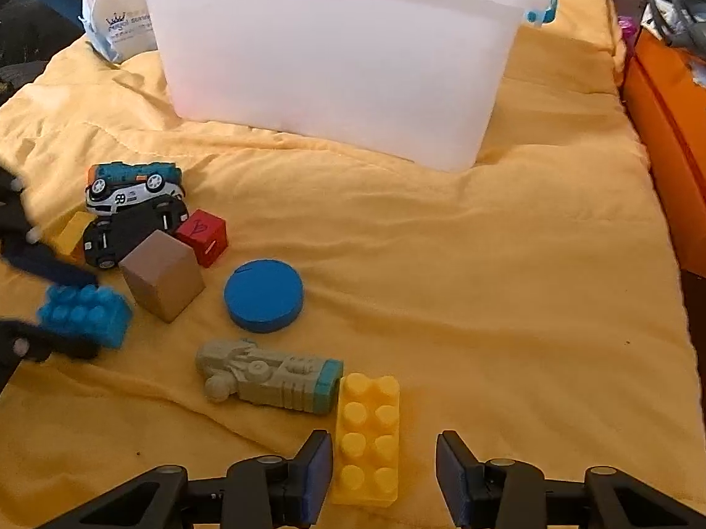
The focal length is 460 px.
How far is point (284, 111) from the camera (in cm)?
26.9
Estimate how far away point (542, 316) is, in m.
0.218
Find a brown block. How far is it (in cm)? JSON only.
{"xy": [163, 281], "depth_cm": 18.8}
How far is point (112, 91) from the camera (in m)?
0.292
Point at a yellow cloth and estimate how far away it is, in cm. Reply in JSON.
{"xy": [513, 301], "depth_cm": 22.2}
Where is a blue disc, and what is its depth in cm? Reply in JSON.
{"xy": [265, 293], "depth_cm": 20.7}
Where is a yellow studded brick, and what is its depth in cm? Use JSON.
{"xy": [367, 436], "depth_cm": 16.8}
